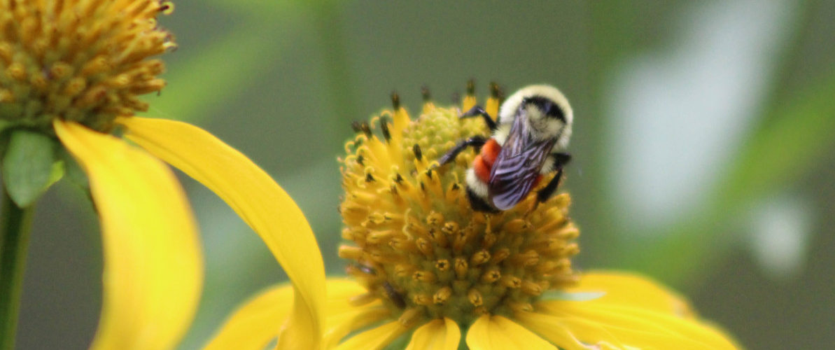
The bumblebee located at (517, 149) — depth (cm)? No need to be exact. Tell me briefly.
The depth of the bumblebee located at (517, 149) is 10 cm.

